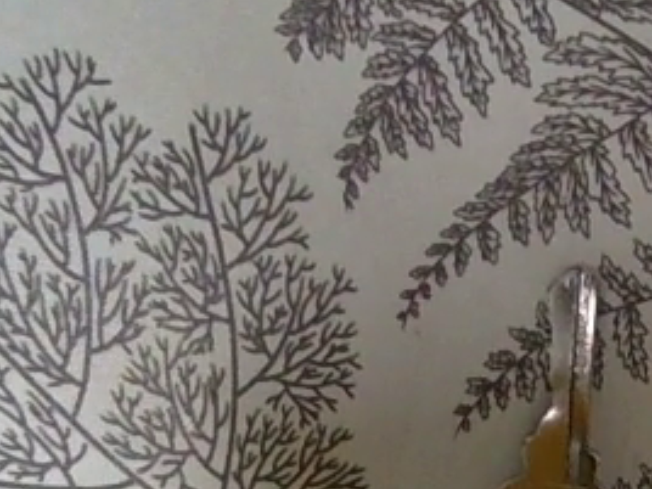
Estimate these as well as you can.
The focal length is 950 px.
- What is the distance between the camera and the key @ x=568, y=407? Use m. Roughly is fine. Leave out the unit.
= 0.09
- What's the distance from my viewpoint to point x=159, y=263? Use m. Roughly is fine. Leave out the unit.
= 0.10
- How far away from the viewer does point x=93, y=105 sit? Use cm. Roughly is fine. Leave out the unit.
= 9
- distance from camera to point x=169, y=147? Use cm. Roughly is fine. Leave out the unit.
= 9
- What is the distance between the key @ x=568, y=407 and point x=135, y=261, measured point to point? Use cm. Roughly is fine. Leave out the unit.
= 5
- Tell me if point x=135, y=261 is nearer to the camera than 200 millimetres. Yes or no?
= Yes.
